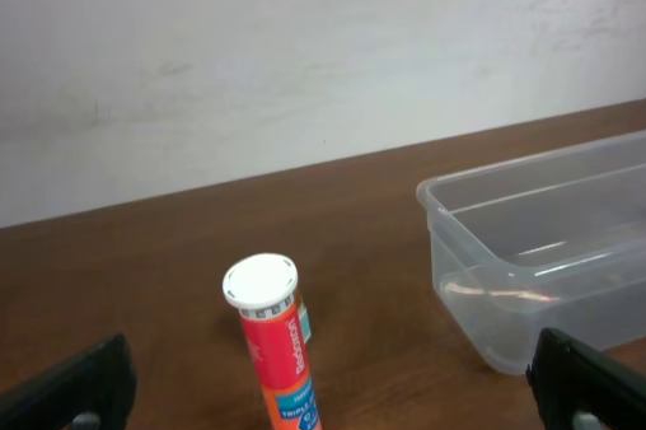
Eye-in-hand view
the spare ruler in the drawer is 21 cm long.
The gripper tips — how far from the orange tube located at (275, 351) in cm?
I estimate 10.4 cm.
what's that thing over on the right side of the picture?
it's a clear plastic container with an open top.
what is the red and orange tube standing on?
it's standing on a dark brown wooden surface.
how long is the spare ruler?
21 cm
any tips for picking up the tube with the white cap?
grip it around the body, keep it upright
